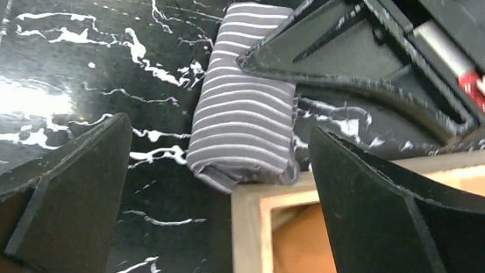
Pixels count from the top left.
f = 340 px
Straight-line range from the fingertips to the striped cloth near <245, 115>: 5 centimeters.
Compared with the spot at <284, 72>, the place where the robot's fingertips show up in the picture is lower.
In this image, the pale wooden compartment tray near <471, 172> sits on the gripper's right.
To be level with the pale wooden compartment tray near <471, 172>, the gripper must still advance 3 centimeters.
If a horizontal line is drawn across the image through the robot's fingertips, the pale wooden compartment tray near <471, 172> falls below it.
